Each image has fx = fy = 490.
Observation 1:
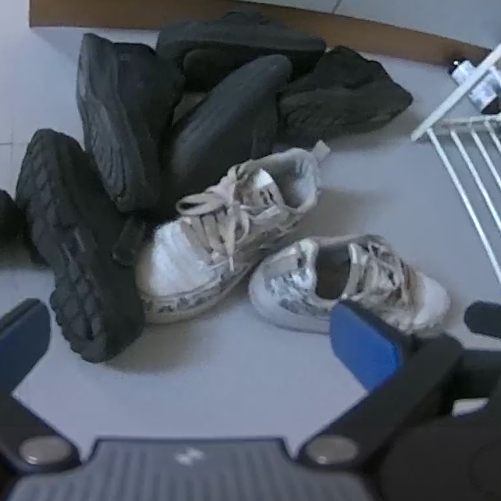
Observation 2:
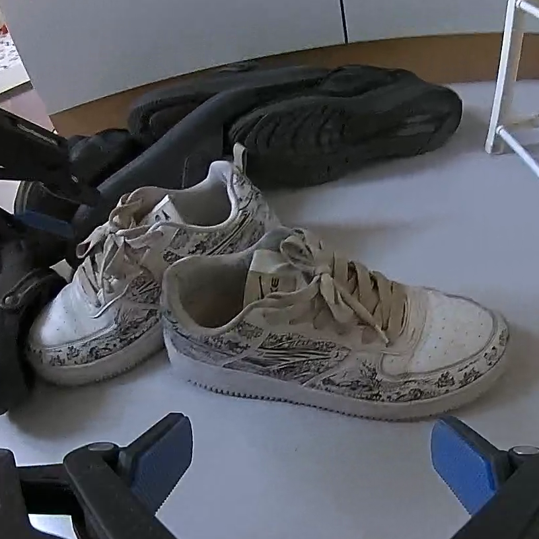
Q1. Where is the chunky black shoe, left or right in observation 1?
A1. left

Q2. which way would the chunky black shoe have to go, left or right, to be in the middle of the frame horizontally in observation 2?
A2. left

